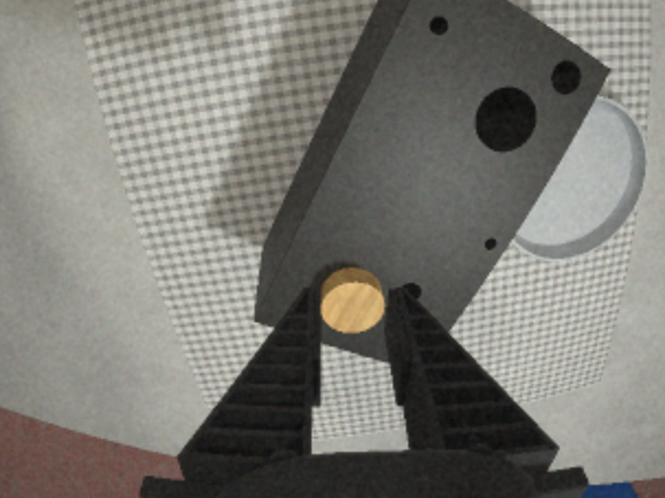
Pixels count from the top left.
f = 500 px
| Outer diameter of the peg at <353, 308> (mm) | 31 millimeters |
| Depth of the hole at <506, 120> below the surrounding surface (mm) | 43 millimeters |
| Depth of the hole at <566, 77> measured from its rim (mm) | 20 millimeters |
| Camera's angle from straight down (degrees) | 31 degrees |
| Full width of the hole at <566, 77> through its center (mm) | 17 millimeters |
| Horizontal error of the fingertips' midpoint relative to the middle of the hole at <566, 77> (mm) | 123 millimeters |
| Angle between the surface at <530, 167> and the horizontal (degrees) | 0 degrees |
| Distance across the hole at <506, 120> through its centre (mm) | 32 millimeters |
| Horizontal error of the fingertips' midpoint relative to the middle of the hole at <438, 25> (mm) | 91 millimeters |
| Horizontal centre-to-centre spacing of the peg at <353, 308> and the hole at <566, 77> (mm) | 151 millimeters |
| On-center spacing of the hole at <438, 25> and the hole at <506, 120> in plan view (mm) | 54 millimeters |
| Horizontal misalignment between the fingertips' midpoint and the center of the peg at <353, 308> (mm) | 54 millimeters |
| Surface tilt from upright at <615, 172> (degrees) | 90 degrees |
